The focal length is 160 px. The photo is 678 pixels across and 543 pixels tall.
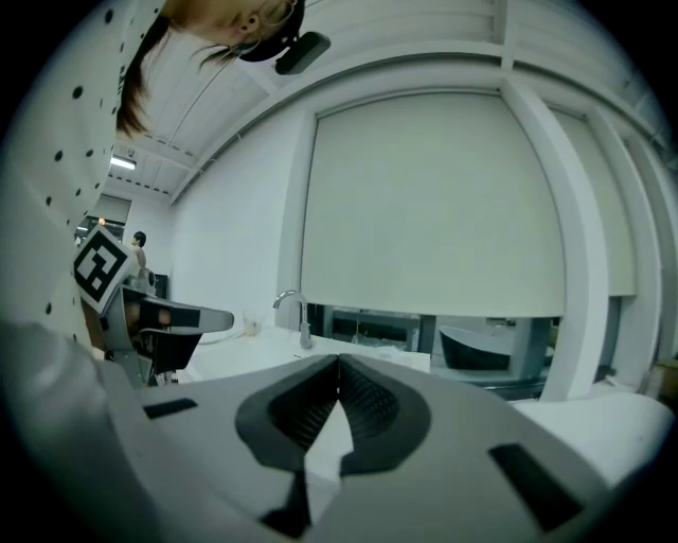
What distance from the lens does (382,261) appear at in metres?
0.811

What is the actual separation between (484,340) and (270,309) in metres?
1.746

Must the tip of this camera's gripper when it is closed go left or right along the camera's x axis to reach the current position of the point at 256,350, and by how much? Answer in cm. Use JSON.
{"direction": "left", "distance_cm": 36.2}

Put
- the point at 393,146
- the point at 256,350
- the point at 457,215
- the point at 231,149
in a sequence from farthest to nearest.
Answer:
the point at 231,149
the point at 393,146
the point at 457,215
the point at 256,350

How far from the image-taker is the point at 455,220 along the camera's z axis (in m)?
0.679

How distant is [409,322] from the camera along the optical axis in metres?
1.240

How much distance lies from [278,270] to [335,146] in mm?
977

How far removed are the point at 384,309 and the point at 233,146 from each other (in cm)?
225.1

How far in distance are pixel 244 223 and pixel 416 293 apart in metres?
1.189

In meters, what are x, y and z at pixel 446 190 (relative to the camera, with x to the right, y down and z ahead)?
(0.556, -0.434, 0.700)

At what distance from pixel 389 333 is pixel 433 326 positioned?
2.102 feet

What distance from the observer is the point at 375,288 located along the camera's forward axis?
81.4 centimetres

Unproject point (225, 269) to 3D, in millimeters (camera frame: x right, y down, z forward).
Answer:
(-883, -21, 1064)

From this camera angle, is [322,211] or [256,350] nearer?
[256,350]

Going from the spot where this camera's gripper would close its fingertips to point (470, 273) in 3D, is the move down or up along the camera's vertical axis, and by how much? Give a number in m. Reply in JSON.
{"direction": "up", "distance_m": 0.051}

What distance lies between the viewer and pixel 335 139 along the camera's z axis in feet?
3.311

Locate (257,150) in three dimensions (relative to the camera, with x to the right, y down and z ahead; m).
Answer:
(-0.721, -1.064, 1.096)

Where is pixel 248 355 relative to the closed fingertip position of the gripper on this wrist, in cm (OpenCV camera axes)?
(-37.1, 28.6, 45.0)

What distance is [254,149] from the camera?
112.4 cm

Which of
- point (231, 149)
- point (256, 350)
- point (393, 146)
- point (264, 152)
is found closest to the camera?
point (256, 350)

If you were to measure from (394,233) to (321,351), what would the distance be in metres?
0.667

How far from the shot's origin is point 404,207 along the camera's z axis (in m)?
0.786

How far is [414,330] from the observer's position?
1216 mm

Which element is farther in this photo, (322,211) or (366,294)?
(322,211)

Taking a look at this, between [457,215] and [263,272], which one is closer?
[457,215]

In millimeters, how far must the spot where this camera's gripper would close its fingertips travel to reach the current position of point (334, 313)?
1438

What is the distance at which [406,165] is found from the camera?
79.2 cm
